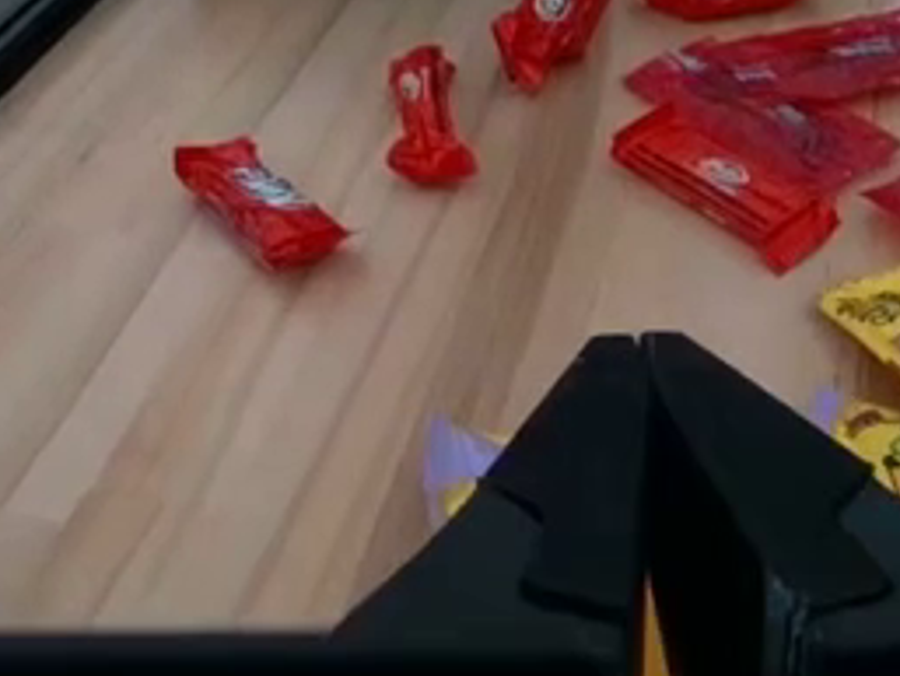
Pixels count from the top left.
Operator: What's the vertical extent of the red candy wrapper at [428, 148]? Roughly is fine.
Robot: 19 mm
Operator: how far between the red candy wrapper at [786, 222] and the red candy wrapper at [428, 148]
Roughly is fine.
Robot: 140 mm
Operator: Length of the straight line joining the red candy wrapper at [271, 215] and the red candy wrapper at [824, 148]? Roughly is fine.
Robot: 215 mm
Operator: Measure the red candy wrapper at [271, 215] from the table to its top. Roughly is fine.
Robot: 18 mm
